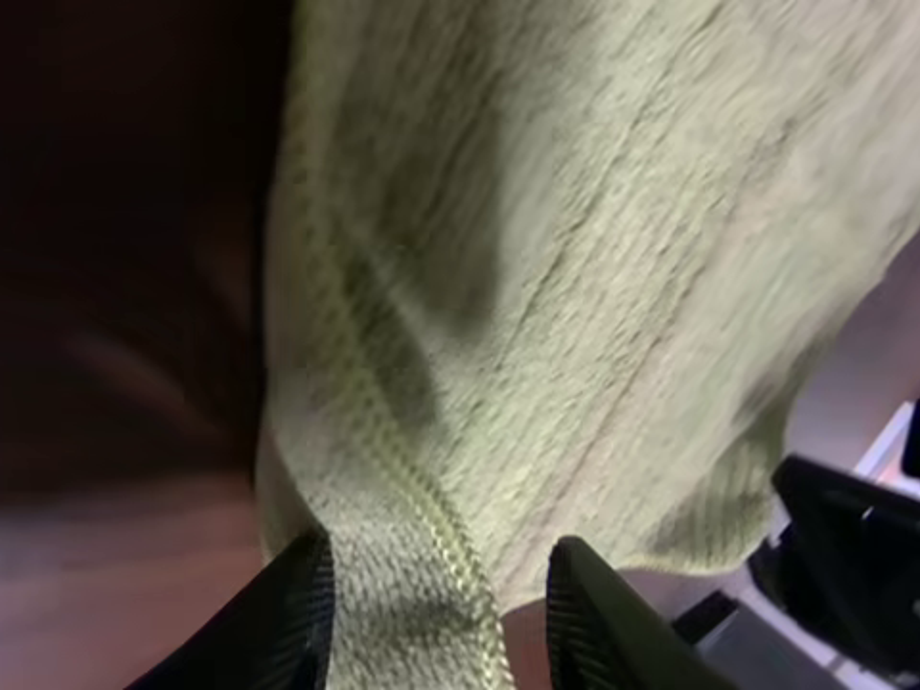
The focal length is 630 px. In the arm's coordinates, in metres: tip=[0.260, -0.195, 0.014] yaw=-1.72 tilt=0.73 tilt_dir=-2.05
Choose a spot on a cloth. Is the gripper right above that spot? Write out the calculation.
Cloth: at (610, 188)
Spot straight below the gripper: (390, 526)
Gap right in the image ≈ 0.066 m
Gap up in the image ≈ 0.034 m
Image right, in the arm's axes = (cos(yaw), sin(yaw)) = (cos(-1.72), sin(-1.72)) = (-0.149, -0.989)
Image up, in the arm's axes = (-sin(yaw), cos(yaw)) = (0.989, -0.149)
Move = gap right × image right + gap up × image up = 0.066 × (-0.149, -0.989) + 0.034 × (0.989, -0.149) = (0.024, -0.070) m
Target = tip + move = (0.260, -0.195) + (0.024, -0.070) = (0.284, -0.265) m
Distance to move = √(0.024² + (-0.070)²) = 0.074 m
Lined up (within 0.02 m)? 0.074 ≥ 0.02, so no
